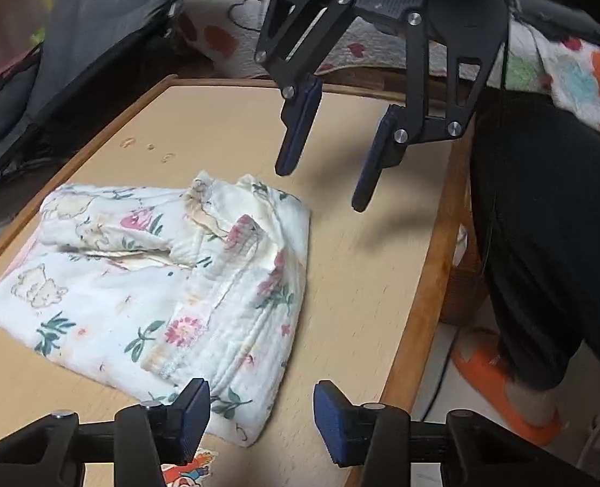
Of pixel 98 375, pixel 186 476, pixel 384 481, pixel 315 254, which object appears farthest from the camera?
pixel 315 254

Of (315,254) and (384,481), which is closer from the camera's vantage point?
(384,481)

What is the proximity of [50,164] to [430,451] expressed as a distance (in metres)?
0.601

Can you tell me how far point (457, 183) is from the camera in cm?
29.5

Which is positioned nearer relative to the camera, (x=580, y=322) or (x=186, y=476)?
(x=186, y=476)

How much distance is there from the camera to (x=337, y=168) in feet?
1.068

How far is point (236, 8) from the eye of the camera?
0.964 meters

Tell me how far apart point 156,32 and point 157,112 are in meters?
0.319

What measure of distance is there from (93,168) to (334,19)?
30.5 centimetres

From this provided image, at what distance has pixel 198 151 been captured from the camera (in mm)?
369

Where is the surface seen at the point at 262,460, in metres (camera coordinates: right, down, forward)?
(-0.017, 0.106, 0.178)

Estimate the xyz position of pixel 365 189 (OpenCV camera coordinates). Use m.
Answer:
(0.036, -0.030, 0.220)

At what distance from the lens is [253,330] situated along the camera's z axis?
0.203 m

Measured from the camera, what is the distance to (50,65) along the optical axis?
0.813 metres

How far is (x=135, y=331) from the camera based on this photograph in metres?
0.209

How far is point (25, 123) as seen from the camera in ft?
2.649

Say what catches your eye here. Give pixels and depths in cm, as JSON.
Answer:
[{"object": "cartoon sticker", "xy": [186, 477], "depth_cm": 17.6}, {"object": "table", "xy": [378, 264], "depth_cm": 25.4}]

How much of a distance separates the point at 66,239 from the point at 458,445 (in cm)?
28.7
